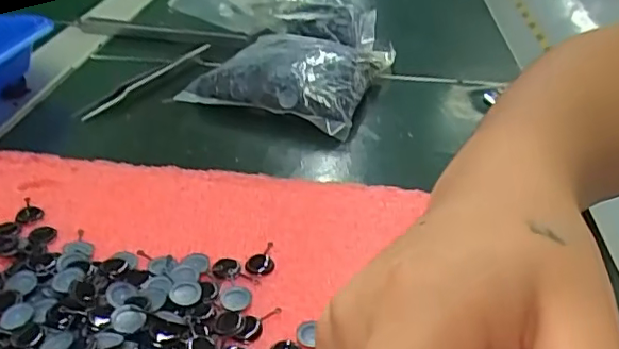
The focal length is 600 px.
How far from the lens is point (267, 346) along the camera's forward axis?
0.193 m

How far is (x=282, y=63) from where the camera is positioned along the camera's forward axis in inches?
14.03

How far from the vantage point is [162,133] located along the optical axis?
338 mm

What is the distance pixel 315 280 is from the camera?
22.1 centimetres

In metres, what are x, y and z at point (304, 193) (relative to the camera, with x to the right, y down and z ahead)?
(-0.002, 0.008, 0.267)

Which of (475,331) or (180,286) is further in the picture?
(180,286)

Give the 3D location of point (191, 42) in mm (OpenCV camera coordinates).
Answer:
(-90, -101, 461)

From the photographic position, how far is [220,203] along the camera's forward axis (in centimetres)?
25.9

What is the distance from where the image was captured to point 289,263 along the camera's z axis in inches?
8.97

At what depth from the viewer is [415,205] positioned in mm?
261

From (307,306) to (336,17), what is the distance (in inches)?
11.18

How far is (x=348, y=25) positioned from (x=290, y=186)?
0.209 m

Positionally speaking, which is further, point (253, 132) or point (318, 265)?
point (253, 132)

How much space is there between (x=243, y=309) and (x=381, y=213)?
0.259ft

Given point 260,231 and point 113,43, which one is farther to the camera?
point 113,43

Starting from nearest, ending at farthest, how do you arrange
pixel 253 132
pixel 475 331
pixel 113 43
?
1. pixel 475 331
2. pixel 253 132
3. pixel 113 43

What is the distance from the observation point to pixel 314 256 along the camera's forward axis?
0.757 ft

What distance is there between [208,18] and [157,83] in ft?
0.499

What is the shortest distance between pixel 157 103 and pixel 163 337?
19.9 centimetres

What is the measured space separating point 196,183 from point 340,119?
0.091m

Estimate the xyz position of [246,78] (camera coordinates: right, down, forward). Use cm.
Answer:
(-3.7, -5.6, 35.0)

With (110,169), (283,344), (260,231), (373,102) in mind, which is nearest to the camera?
(283,344)

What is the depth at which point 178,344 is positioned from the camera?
189 millimetres
